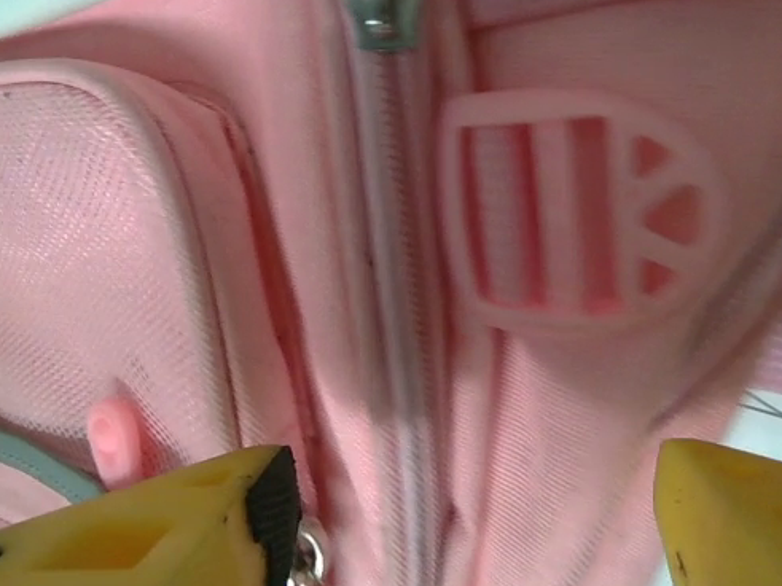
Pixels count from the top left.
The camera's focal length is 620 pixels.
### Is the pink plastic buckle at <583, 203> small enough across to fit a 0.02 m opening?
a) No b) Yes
a

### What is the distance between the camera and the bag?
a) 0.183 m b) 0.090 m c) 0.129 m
b

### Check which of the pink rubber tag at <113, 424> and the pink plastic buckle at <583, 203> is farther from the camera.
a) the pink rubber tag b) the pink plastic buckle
a

